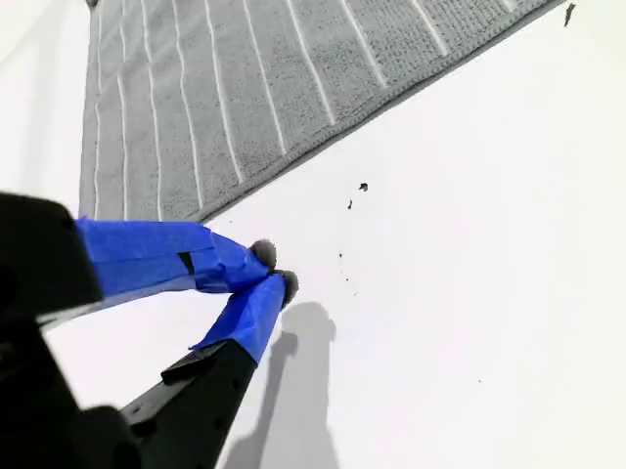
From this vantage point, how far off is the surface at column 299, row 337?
Approx. 15.9 cm
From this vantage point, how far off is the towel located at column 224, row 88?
Approx. 24.0 cm
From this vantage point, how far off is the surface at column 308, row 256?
Approx. 17.0 cm
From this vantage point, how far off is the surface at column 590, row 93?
Approx. 12.7 cm
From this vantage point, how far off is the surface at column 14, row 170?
Approx. 38.2 cm
